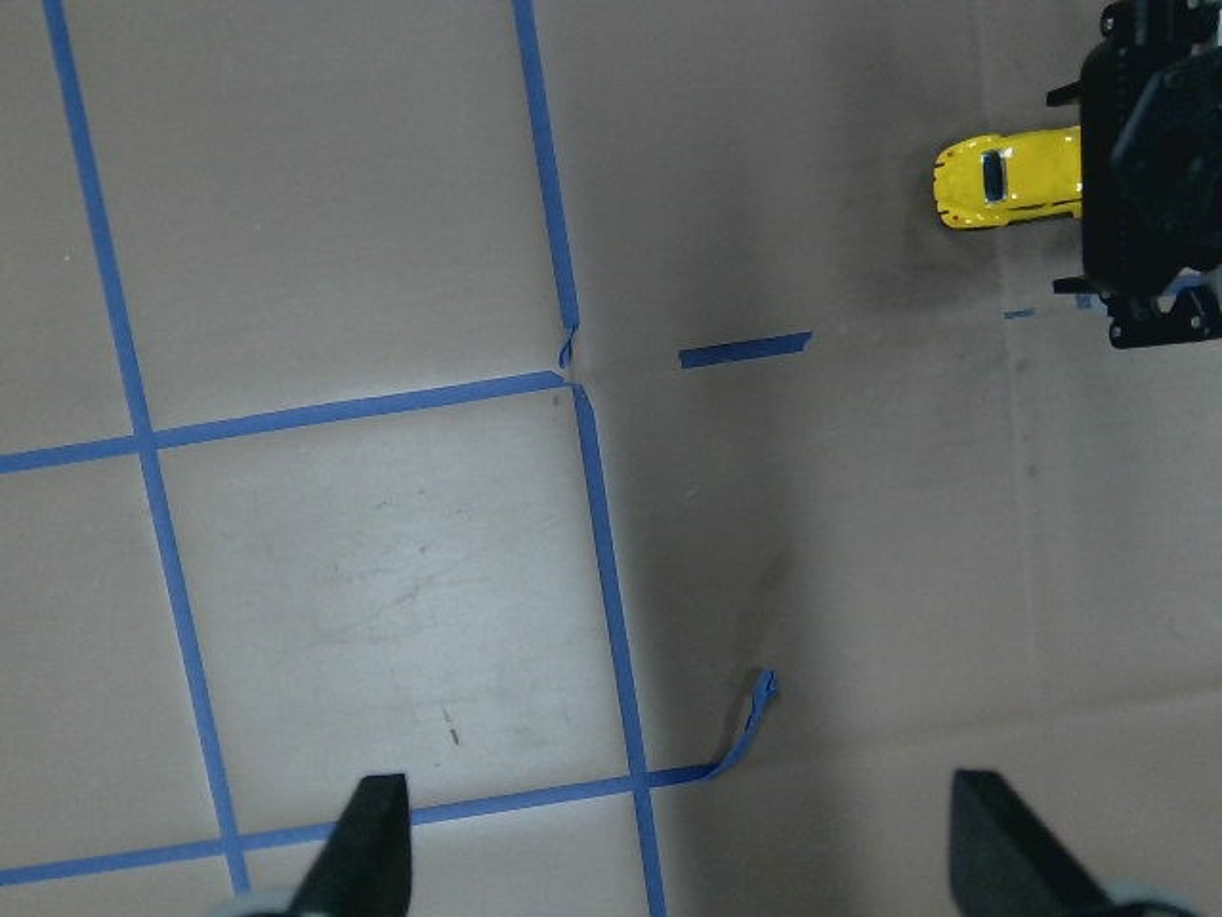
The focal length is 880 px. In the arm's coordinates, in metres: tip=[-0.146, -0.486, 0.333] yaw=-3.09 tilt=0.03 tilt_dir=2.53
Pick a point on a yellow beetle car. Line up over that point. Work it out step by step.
Yellow beetle car: at (995, 180)
Where the gripper would land: (622, 488)
Offset right in the picture ~ 0.191 m
Offset up in the picture ~ 0.160 m
Picture right, in the arm's axes = (cos(yaw), sin(yaw)) = (cos(-3.09), sin(-3.09)) = (-0.999, -0.052)
Picture up, in the arm's axes = (-sin(yaw), cos(yaw)) = (0.052, -0.999)
Move = offset right * picture right + offset up * picture up = 0.191 * (-0.999, -0.052) + 0.160 * (0.052, -0.999) = (-0.182, -0.170) m
Target = tip + move = (-0.146, -0.486) + (-0.182, -0.170) = (-0.328, -0.656) m
Length of the move = sqrt((-0.182)**2 + (-0.170)**2) = 0.249 m
Lined up before moving (within 0.02 m)? 0.249 >= 0.02, so no
